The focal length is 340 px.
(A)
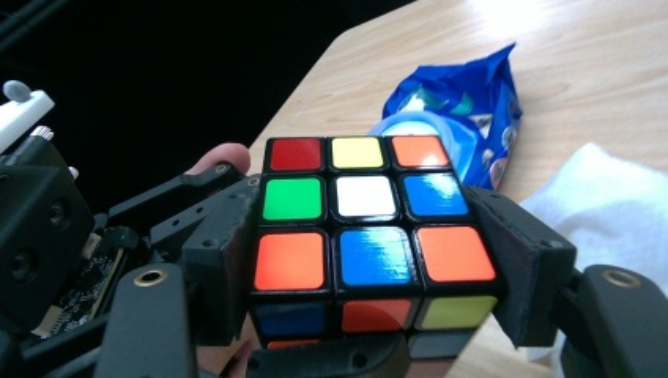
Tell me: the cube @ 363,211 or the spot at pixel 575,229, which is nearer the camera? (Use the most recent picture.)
The cube @ 363,211
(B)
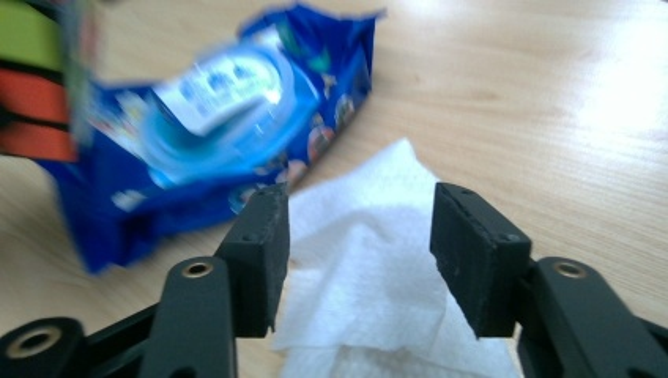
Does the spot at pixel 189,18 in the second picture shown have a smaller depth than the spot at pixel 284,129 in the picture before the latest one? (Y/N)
Y
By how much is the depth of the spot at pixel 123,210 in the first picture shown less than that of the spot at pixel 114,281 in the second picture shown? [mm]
29 millimeters
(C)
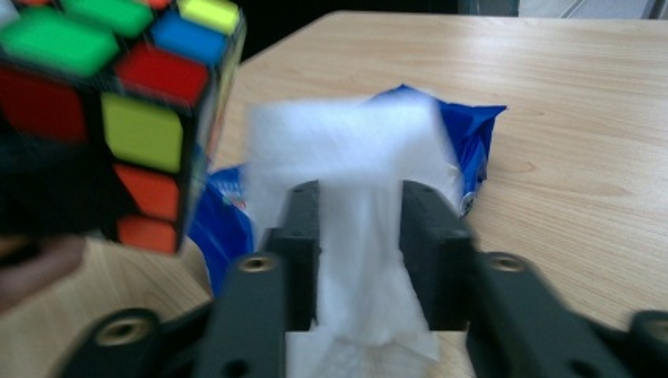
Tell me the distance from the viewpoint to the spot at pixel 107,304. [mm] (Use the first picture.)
107 millimeters
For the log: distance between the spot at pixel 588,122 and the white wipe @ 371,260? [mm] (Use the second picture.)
142 millimeters
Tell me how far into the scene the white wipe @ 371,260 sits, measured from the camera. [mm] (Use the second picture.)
149 millimeters
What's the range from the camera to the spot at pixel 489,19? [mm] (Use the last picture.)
413 millimeters
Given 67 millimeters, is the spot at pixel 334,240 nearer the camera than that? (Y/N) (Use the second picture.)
N
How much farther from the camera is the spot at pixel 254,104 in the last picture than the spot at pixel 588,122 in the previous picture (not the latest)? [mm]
215 millimeters
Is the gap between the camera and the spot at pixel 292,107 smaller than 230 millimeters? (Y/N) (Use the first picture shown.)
N
